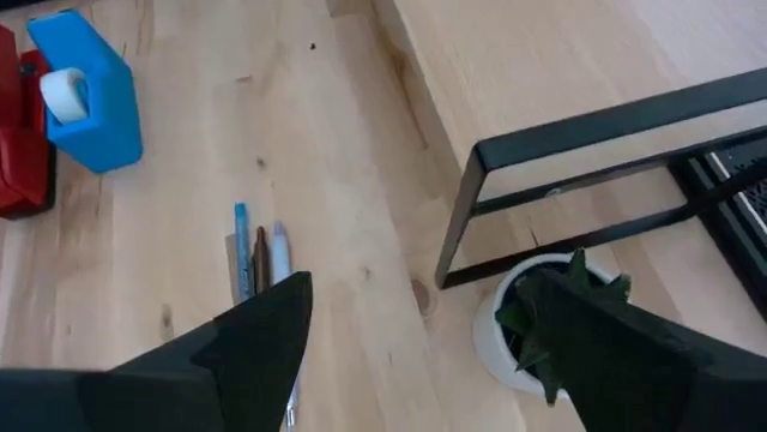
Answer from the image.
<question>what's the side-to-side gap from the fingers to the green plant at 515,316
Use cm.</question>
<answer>About 5.7 cm to the right, I think.</answer>
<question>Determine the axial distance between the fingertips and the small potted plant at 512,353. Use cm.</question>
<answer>6.6 cm more.</answer>
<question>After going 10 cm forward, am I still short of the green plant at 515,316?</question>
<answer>no</answer>
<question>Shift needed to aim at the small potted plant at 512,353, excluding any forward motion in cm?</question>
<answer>It needs 5.4 cm to the right and 7.9 cm down.</answer>
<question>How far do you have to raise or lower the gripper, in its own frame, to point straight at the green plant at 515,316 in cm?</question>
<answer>Nudge it 6.2 cm down.</answer>
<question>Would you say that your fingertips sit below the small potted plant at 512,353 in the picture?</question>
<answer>No.</answer>
